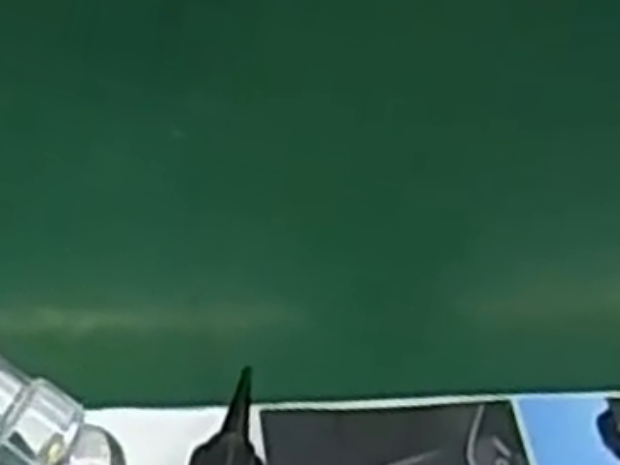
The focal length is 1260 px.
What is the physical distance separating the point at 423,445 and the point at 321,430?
0.037 m

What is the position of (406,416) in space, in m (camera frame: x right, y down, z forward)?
(0.035, 0.067, 0.468)

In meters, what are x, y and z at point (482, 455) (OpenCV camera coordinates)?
(0.061, 0.079, 0.461)

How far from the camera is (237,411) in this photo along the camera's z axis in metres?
0.442

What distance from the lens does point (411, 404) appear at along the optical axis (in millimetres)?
470

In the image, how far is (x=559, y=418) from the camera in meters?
0.477

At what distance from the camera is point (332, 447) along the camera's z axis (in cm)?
45.6

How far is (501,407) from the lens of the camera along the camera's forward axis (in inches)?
18.67

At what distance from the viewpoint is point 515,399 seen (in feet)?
1.568

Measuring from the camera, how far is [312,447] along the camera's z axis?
453mm

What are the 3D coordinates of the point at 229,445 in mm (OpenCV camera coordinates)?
(-28, 72, 432)

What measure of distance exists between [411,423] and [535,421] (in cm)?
4.6

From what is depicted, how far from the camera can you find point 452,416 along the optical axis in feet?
1.541

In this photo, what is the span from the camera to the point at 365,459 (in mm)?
454
